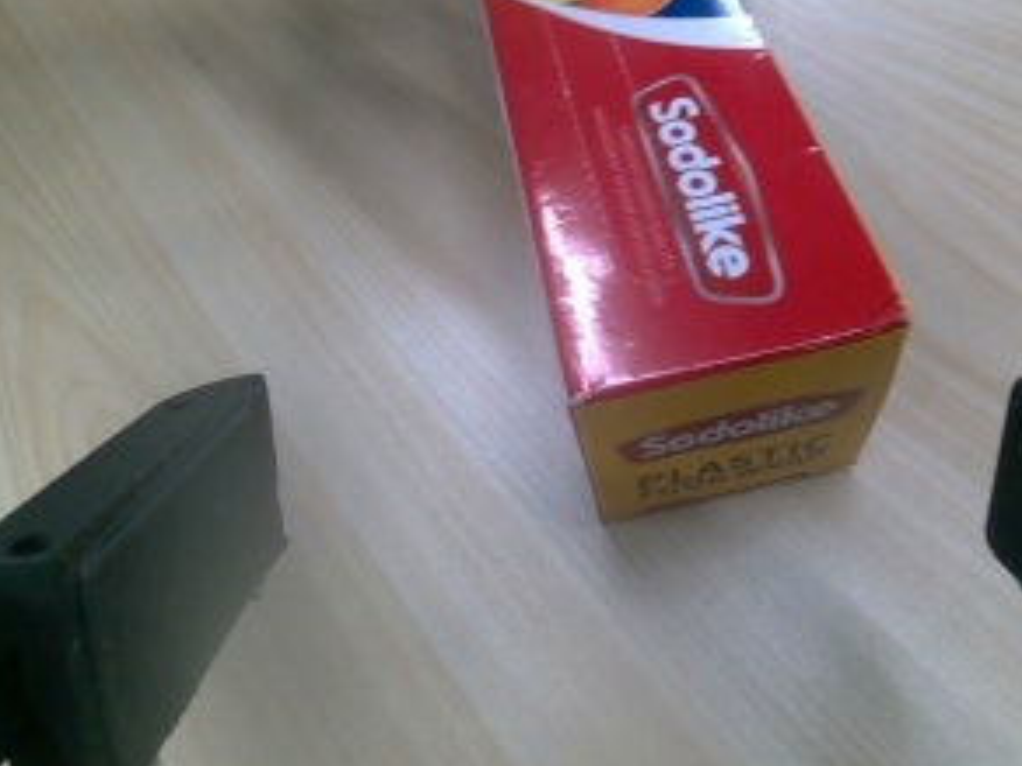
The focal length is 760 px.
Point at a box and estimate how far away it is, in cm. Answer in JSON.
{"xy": [729, 316], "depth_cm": 11.1}
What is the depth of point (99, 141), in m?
0.238
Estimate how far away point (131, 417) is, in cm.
18.1
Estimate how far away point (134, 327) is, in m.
0.196
